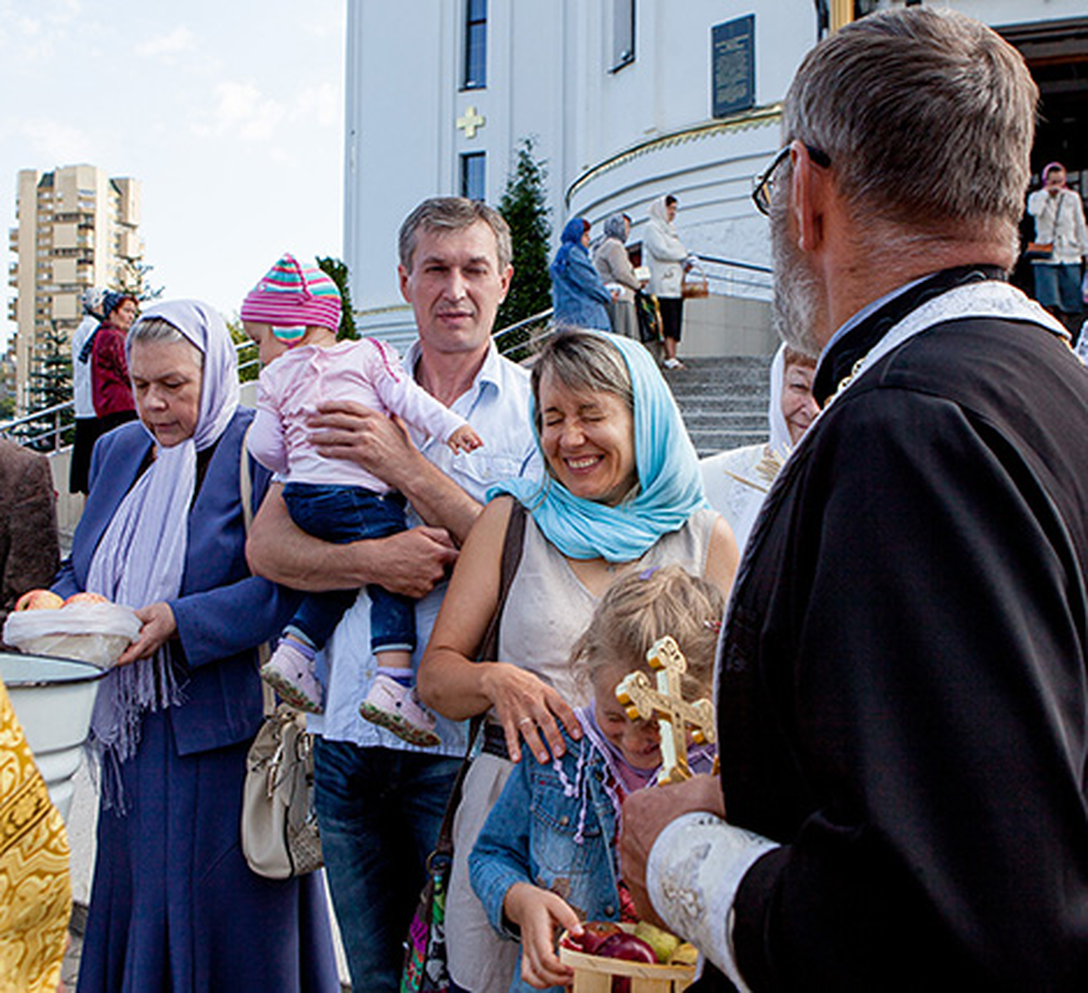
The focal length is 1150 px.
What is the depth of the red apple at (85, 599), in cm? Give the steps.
Edge pixels: (65, 602), (110, 602)
Physical size ~ 12.4 cm
Apparent size = 110 - 65 = 45 px
Depth = focal length * physical size / apparent size = 1150 * 12.4 / 45 = 316.9 cm
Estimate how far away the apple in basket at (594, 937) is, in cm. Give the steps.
Edge pixels: (568, 949), (618, 923)
Physical size ~ 9.3 cm
Apparent size = sqrt((618 - 568)**2 + (949 - 923)**2) = 56 px
Depth = focal length * physical size / apparent size = 1150 * 9.3 / 56 = 191.0 cm
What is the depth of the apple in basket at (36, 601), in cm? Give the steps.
Edge pixels: (15, 603), (64, 601)
Physical size ~ 13.2 cm
Apparent size = sqrt((64 - 15)**2 + (603 - 601)**2) = 49 px
Depth = focal length * physical size / apparent size = 1150 * 13.2 / 49 = 309.8 cm
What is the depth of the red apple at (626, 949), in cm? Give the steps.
Edge pixels: (596, 947), (658, 959)
Physical size ~ 10.0 cm
Apparent size = sqrt((658 - 596)**2 + (959 - 947)**2) = 63 px
Depth = focal length * physical size / apparent size = 1150 * 10.0 / 63 = 182.5 cm
